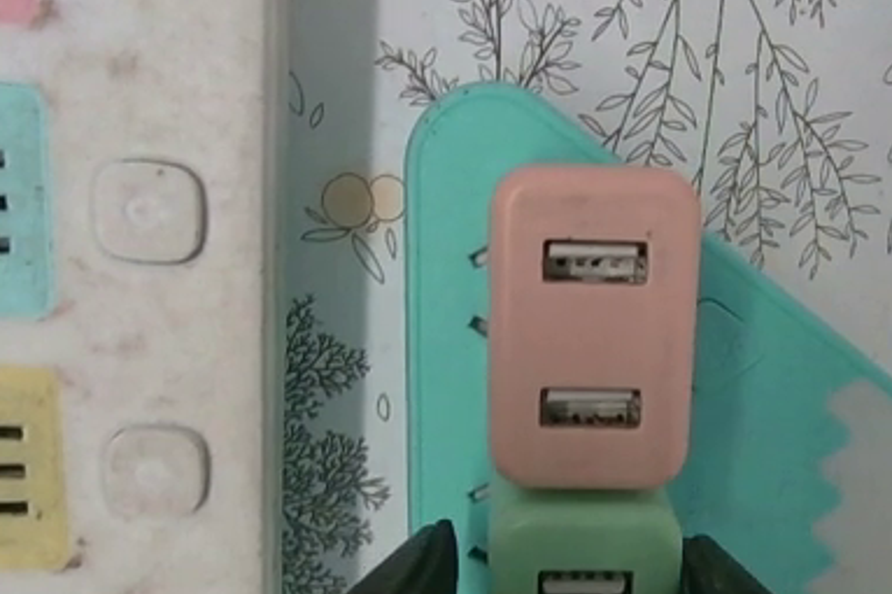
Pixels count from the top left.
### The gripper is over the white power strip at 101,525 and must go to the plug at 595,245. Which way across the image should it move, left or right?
Right.

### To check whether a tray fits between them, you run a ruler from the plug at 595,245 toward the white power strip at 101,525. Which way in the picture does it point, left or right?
Left.

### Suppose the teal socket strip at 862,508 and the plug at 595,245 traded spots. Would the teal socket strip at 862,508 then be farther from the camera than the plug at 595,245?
No.

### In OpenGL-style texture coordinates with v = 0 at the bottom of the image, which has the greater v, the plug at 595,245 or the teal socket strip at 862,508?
The plug.

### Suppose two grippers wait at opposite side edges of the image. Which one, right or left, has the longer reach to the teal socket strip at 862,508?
Left.

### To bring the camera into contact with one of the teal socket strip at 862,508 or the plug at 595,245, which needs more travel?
The teal socket strip.

